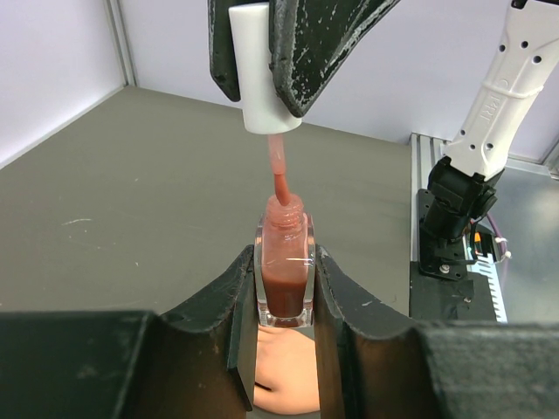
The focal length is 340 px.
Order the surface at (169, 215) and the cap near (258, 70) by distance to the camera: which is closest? the cap near (258, 70)
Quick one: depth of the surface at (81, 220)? approximately 519 millimeters
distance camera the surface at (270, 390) approximately 350 millimeters
